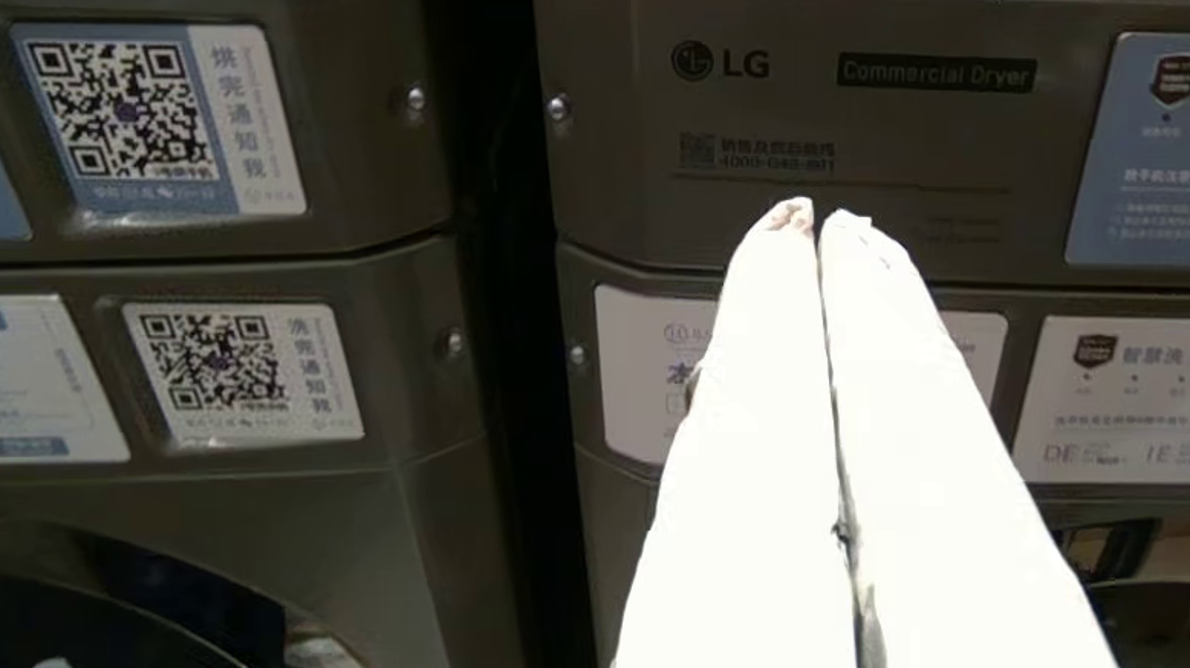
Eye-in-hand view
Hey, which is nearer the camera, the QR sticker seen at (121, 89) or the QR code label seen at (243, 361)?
The QR sticker
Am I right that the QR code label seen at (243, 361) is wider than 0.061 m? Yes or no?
Yes
